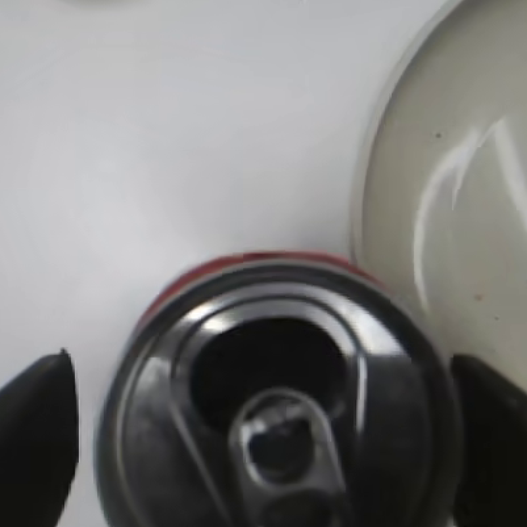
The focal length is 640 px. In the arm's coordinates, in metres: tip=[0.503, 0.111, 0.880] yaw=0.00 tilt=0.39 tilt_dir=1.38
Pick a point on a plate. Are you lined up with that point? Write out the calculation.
Plate: pixel (510, 213)
Where the gripper would land: (258, 408)
Gap right in the picture ≈ 0.097 m
Gap up in the picture ≈ 0.044 m
Picture right, in the arm's axes = (cos(yaw), sin(yaw)) = (cos(0.00), sin(0.00)) = (1.000, 0.000)
Picture up, in the arm's axes = (-sin(yaw), cos(yaw)) = (0.000, 1.000)
Move = gap right × picture right + gap up × picture up = 0.097 × (1.000, 0.000) + 0.044 × (0.000, 1.000) = (0.097, 0.044) m
Goal = tip + move = (0.503, 0.111) + (0.097, 0.044) = (0.600, 0.155) m
Distance to move = √(0.097² + 0.044²) = 0.107 m
Lined up (within 0.02 m)? 0.107 ≥ 0.02, so no
